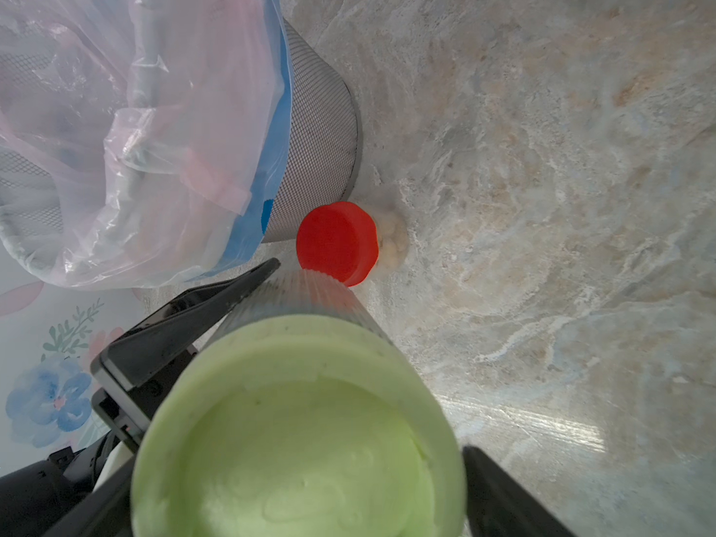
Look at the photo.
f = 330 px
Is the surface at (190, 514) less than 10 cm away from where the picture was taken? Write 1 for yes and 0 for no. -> 1
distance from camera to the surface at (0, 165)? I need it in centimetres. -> 24.4 cm.
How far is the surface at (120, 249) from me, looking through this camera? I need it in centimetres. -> 16.8 cm.
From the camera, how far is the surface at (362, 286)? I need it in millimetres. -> 413 mm.
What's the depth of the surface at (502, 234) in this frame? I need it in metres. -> 0.346 m.
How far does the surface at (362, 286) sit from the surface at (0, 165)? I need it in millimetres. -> 366 mm.
